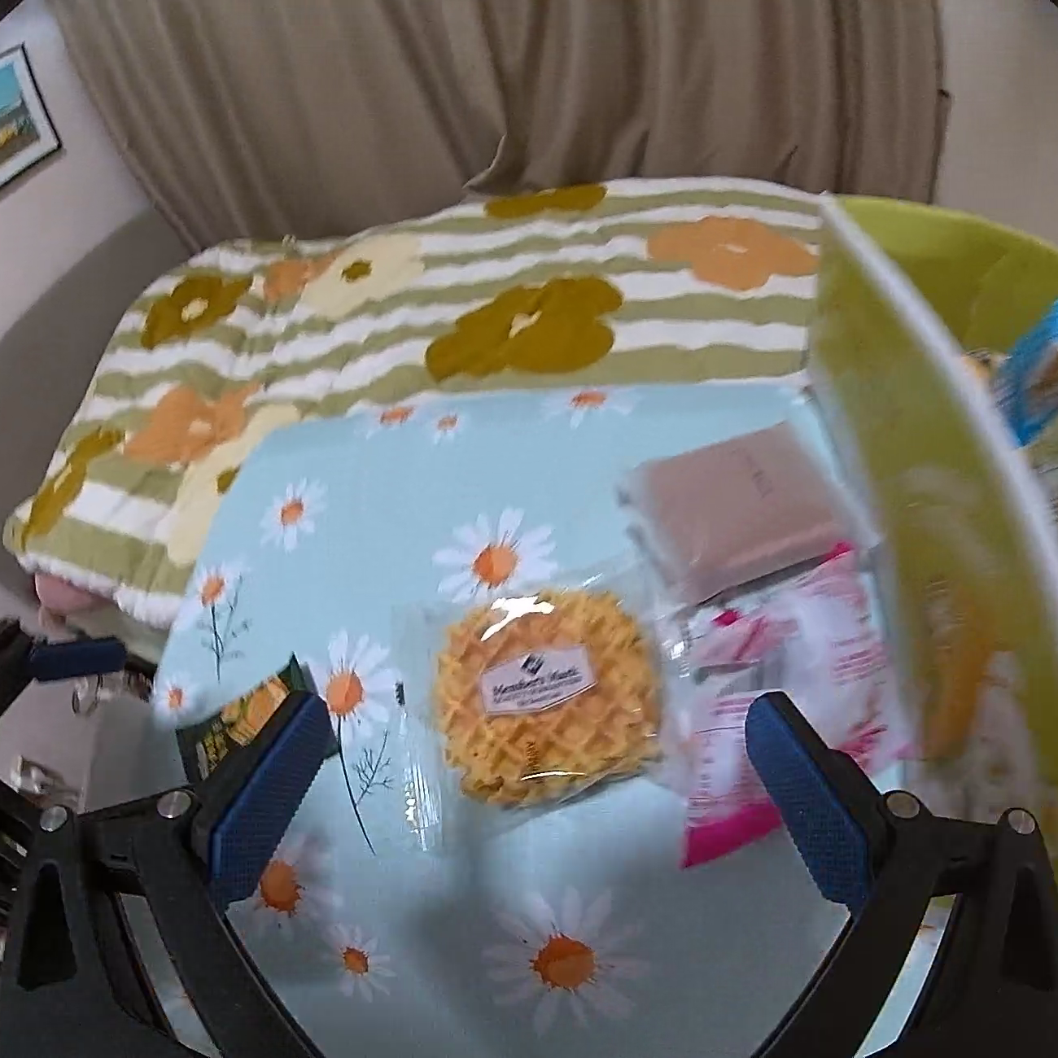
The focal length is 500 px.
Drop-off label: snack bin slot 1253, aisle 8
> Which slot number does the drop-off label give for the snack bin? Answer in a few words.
slot 1253
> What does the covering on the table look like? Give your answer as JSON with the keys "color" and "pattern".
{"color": "light blue", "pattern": "daisies"}
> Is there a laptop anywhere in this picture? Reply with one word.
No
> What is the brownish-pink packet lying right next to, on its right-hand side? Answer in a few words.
the yellow-green bin
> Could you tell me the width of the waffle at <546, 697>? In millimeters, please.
About 86 mm.
